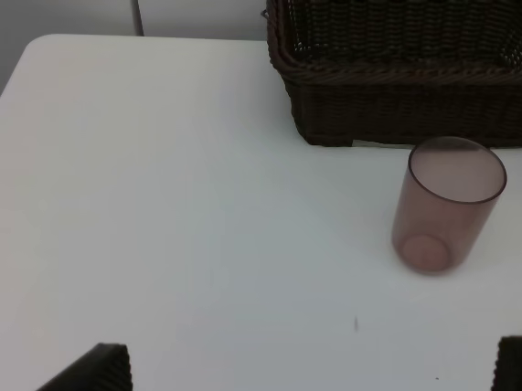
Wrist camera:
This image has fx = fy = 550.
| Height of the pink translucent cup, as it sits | 92 millimetres. |
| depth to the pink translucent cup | 425 millimetres. |
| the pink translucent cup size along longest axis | 104 millimetres. |
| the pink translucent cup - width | 64 millimetres. |
